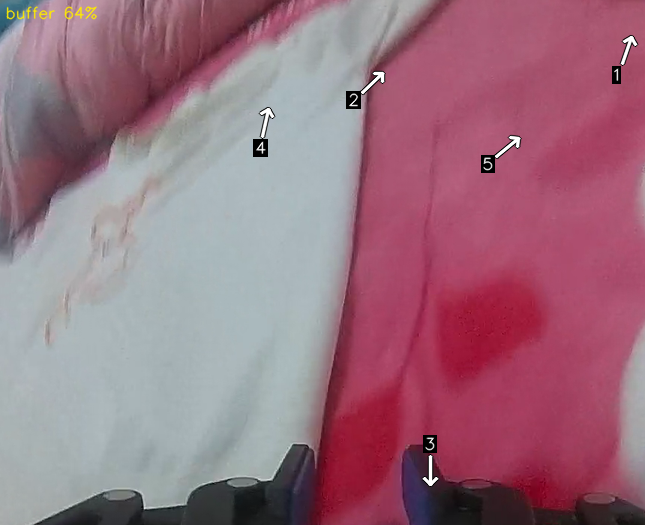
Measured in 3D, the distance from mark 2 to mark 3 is 37.4 centimeters.
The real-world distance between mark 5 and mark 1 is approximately 10.7 centimeters.
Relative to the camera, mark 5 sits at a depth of 27.1 centimeters.
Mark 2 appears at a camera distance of 42.1 centimeters.
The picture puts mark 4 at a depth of 46.7 centimeters.
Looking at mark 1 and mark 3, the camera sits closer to mark 3.
